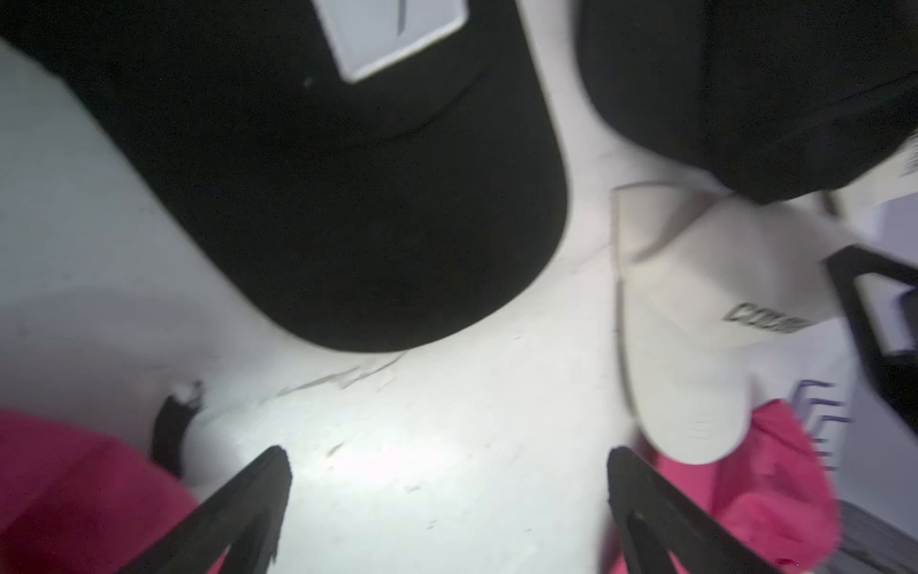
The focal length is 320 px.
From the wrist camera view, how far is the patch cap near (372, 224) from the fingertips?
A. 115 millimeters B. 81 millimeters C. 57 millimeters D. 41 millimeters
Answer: B. 81 millimeters
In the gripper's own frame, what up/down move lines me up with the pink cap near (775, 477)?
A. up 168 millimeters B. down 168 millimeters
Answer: B. down 168 millimeters
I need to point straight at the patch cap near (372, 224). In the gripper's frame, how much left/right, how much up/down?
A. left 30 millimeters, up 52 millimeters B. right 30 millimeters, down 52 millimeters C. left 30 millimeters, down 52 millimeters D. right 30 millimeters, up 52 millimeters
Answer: A. left 30 millimeters, up 52 millimeters
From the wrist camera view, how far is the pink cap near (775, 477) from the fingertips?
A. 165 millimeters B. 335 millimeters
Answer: B. 335 millimeters
